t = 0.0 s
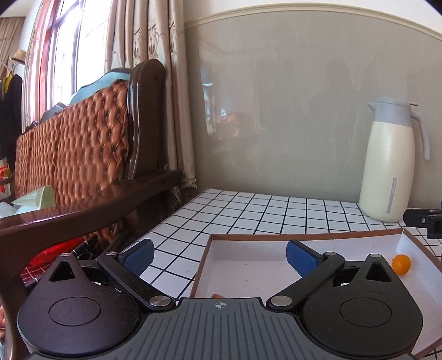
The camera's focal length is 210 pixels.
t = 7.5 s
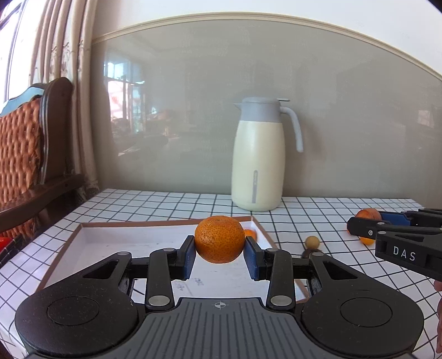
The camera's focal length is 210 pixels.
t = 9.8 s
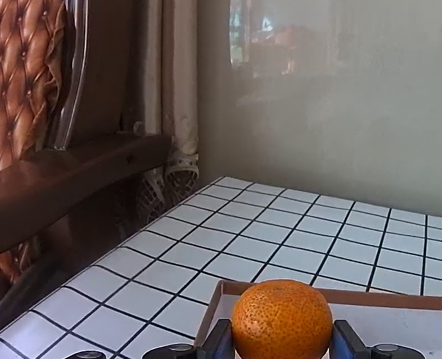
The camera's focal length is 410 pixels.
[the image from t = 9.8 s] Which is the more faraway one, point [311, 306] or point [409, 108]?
That would be point [409, 108].

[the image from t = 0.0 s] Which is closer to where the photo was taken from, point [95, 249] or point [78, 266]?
Point [78, 266], by the look of it.

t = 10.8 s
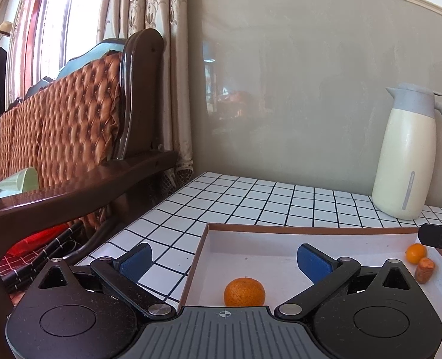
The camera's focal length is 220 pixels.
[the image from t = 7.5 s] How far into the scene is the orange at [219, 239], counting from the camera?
About 13.2 cm from the camera.

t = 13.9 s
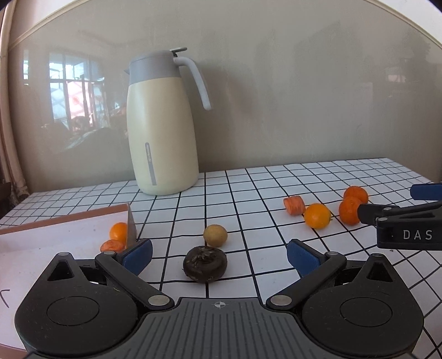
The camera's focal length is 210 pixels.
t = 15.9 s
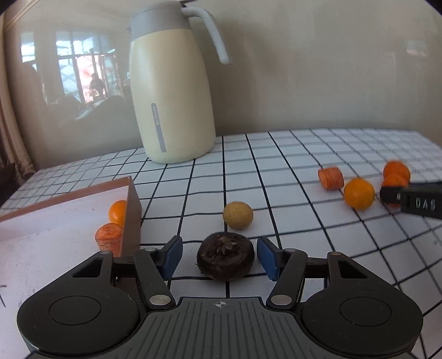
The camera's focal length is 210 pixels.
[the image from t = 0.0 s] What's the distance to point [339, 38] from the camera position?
It's roughly 38.1 cm from the lens.

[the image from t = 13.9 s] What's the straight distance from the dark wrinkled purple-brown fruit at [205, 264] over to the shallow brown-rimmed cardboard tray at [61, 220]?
approx 22.5 cm

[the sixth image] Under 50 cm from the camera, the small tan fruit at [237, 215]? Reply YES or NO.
YES

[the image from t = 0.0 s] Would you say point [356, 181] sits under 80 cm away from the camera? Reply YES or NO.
YES

